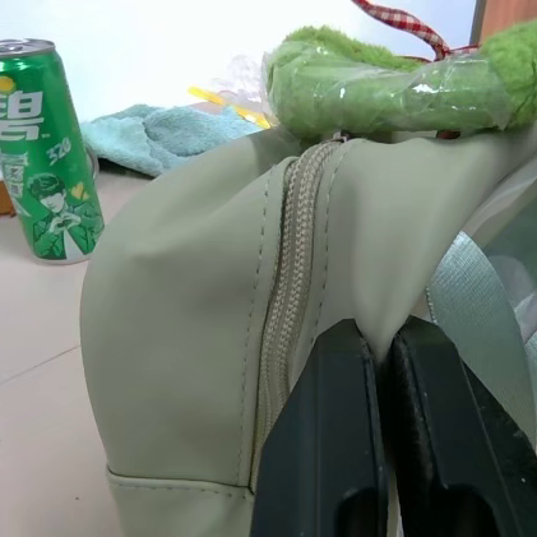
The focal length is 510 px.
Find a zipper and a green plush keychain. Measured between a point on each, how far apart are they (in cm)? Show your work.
Zipper: at (301, 177), depth: about 10.7 cm
Green plush keychain: at (333, 82), depth: about 11.9 cm
Difference in the image plane: about 2.7 cm
Depth difference = 11.9 - 10.7 = 1.2 cm
Straight-line distance = sqrt(difference in the image plane^2 + depth difference^2) = sqrt(2.7^2 + 1.2^2) = 3.0 cm
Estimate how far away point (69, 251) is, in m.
0.354
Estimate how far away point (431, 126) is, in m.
0.113
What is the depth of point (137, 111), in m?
0.529
